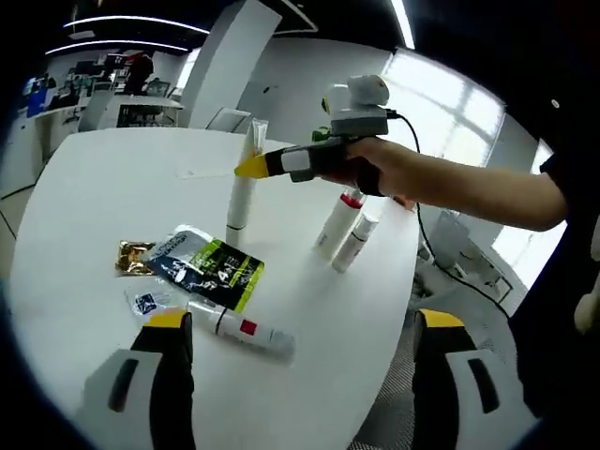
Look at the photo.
1. From the camera, how far is the point at 345,284?
Options: 20 inches | 14 inches
14 inches
2. Does the point at 331,369 fall at a range of less than 15 inches from the camera?
Options: No | Yes
Yes
3. Is it the case that the point at 277,127 lies farther from the camera than the point at 194,157?
Options: No | Yes
Yes
4. Measure how far the point at 194,157 and the point at 171,201 are from each other.
Options: 19 inches | 11 inches
11 inches
5. Please tell me the depth of the point at 242,65 as seen from the camera.
Options: 40 inches | 20 inches | 82 inches | 166 inches
82 inches
6. How far does the point at 243,202 lie from the point of view of this shot?
Options: 10 inches | 16 inches
10 inches
7. Work out how far the point at 171,201 is from the camera's viewpoint.
Options: 29 inches | 13 inches | 6 inches | 3 inches
13 inches
